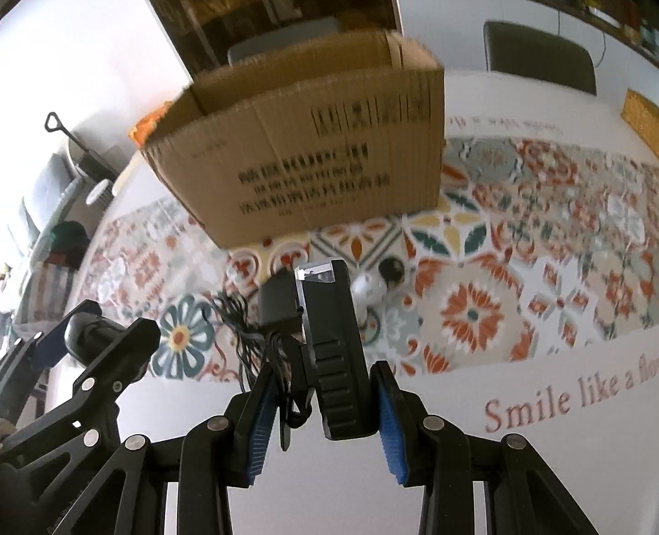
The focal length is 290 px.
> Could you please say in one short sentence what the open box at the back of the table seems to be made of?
It seems to be made of cardboard.
> does the spot located at column 279, row 298 sit further than 9.5 centimeters away from the lens
Reply YES or NO.
YES
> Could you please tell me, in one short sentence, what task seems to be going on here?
A gripper seems to be picking up or moving a black device above a table.
> Quick one: depth of the spot located at column 391, row 270? A rough figure will do.
approximately 24 centimeters
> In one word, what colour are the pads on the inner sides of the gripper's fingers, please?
Blue
> How far away from the viewer does pixel column 339, row 366 sit? A rough figure will do.
approximately 9 centimeters
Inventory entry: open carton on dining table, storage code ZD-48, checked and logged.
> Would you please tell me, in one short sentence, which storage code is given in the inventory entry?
The storage code given is ZD-48.
